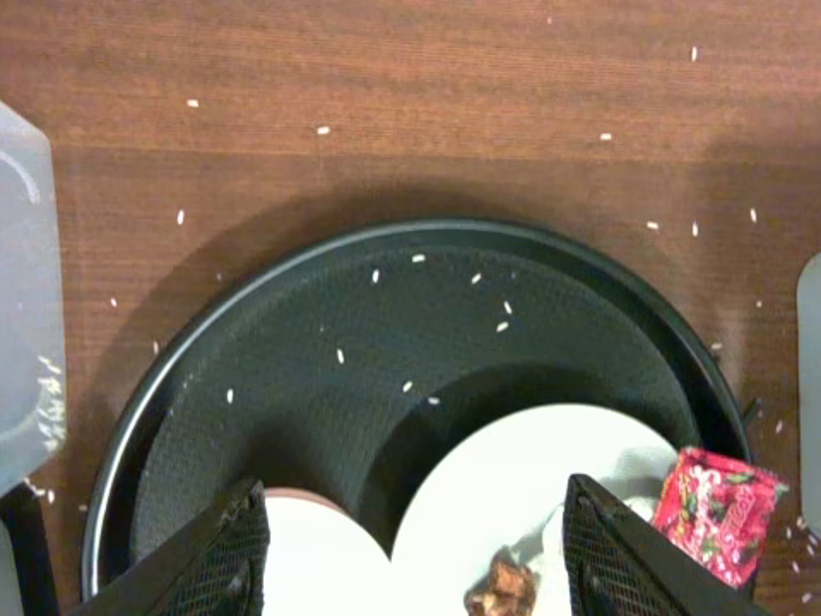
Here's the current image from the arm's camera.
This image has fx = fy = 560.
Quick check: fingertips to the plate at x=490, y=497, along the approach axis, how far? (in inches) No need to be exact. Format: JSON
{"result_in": 6}
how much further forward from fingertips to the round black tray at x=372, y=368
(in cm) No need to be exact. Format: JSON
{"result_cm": 19}
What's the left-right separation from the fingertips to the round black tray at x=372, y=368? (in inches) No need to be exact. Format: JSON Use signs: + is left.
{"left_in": 1}
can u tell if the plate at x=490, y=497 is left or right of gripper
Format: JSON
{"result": "right"}
